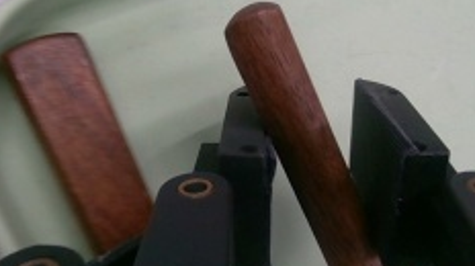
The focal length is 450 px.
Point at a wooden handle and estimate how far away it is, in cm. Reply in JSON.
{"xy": [267, 58], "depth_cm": 7.8}
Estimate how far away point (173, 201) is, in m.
0.07
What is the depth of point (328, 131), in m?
0.08
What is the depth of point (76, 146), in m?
0.09
